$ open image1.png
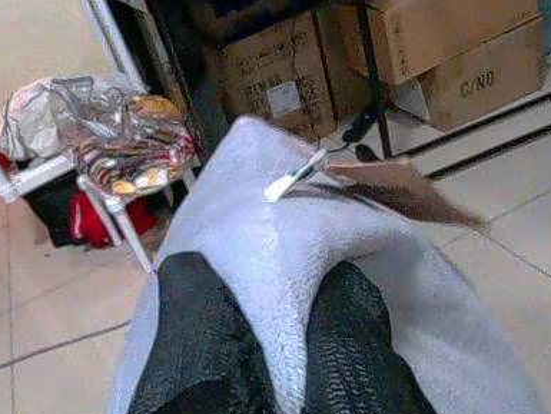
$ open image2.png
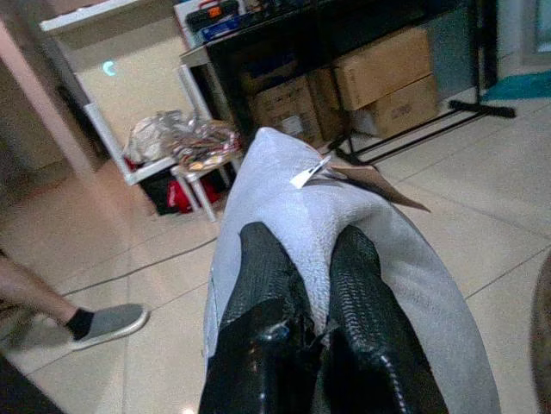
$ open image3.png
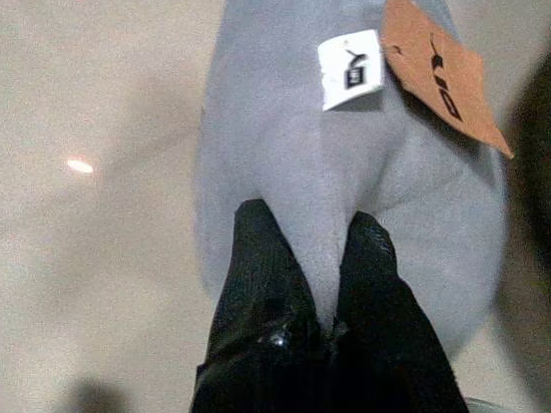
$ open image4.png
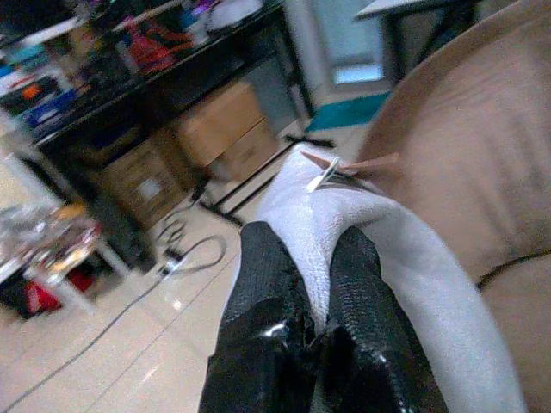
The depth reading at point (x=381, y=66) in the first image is 5 ft.
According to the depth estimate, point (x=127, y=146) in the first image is 4 ft from the camera.
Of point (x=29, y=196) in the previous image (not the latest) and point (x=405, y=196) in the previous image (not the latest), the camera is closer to point (x=405, y=196) in the previous image (not the latest).
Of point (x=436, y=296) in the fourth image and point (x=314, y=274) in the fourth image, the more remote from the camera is point (x=436, y=296) in the fourth image.
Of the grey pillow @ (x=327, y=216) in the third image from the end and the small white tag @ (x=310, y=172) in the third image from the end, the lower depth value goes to the grey pillow.
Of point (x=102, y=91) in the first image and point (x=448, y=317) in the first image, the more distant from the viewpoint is point (x=102, y=91) in the first image.
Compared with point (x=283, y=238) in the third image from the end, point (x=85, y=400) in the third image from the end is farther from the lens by 3 ft.
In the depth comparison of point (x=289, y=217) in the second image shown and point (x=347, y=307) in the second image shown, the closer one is point (x=347, y=307) in the second image shown.
